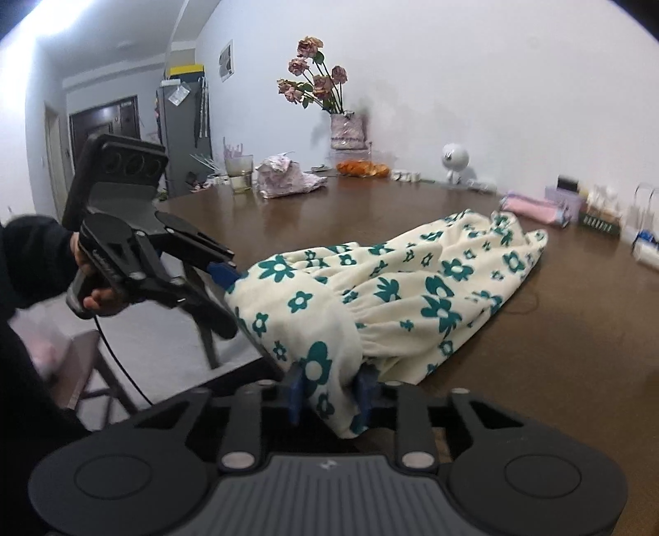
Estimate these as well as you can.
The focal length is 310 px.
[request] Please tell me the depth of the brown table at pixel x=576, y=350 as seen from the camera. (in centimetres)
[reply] The brown table at pixel x=576, y=350 sits about 18.4 centimetres away.
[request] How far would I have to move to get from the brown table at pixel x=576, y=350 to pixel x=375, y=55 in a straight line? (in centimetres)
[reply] That's roughly 119.6 centimetres.
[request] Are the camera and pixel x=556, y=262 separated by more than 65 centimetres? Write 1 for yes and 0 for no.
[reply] 0
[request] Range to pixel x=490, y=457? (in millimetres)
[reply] Pixel x=490, y=457 sits about 53 millimetres away.
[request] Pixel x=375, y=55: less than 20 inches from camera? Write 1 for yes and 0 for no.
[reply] 0
